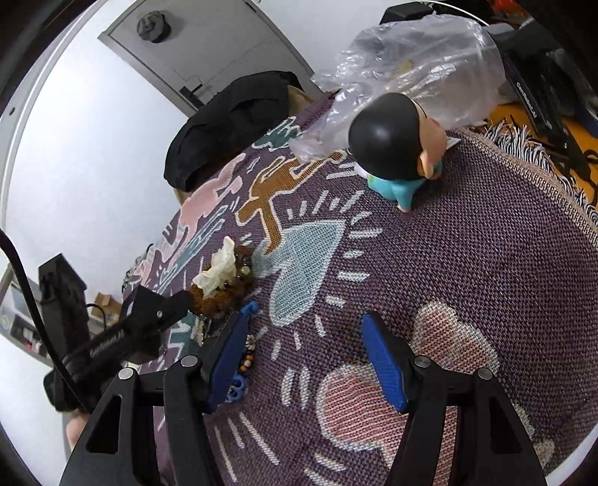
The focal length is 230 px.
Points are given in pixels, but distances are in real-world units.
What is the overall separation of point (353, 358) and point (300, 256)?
107mm

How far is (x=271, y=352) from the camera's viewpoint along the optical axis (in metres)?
0.18

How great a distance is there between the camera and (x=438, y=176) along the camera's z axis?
16.0 centimetres

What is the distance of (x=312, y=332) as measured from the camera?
0.17 m

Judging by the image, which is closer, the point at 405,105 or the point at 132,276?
the point at 405,105

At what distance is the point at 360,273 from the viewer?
167mm

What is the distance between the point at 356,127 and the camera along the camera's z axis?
0.430ft

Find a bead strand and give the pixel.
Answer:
(247,355)

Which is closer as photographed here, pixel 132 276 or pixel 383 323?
pixel 383 323

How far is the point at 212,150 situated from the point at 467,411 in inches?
28.38

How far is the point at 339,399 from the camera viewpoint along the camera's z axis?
12.7 cm

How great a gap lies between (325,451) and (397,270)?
0.14 metres

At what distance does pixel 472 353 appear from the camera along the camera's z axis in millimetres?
95

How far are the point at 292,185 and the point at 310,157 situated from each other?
0.145 ft

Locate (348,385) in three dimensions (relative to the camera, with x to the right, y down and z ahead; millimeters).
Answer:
(29, 82, 128)

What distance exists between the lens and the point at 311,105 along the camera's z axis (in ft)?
1.27

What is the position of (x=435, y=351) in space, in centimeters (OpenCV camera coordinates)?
(7.7, 5.5, 11.0)

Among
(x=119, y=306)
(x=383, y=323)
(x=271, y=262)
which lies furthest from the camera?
(x=119, y=306)
